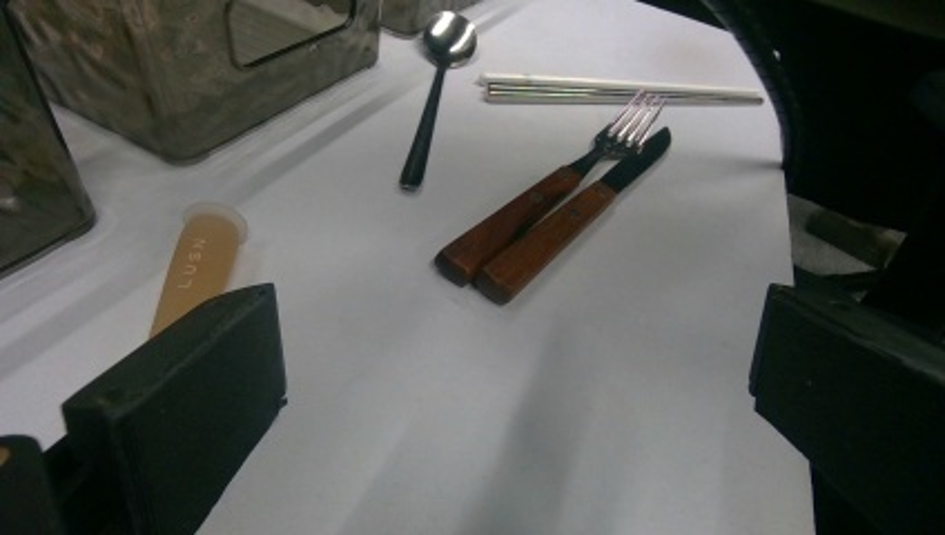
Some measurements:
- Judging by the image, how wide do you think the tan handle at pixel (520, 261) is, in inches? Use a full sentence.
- To grasp the tan handle at pixel (520, 261), the gripper must open about 0.6 in.
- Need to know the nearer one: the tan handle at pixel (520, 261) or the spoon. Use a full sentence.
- Between the tan handle at pixel (520, 261) and the spoon, the one closer to the camera is the tan handle.
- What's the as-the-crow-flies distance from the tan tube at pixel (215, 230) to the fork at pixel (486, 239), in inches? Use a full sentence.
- The tan tube at pixel (215, 230) and the fork at pixel (486, 239) sit about 3.9 in from each other.
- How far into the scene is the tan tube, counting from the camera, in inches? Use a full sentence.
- The estimated depth of the tan tube from the camera is 6.4 in.
